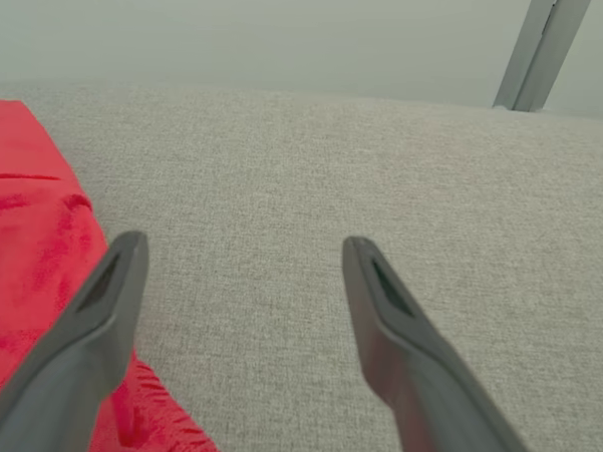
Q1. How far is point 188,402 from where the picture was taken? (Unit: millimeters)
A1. Roughly 179 millimeters from the viewpoint.

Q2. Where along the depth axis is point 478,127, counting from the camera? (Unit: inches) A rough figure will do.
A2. It's 15 inches away.

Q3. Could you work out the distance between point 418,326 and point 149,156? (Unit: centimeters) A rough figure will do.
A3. Roughly 25 centimeters in a straight line.

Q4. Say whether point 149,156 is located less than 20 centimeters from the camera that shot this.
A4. nope

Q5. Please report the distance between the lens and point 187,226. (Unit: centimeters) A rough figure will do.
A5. Somewhere near 25 centimeters.

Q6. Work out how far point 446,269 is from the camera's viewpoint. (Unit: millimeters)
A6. I'd say 248 millimeters.

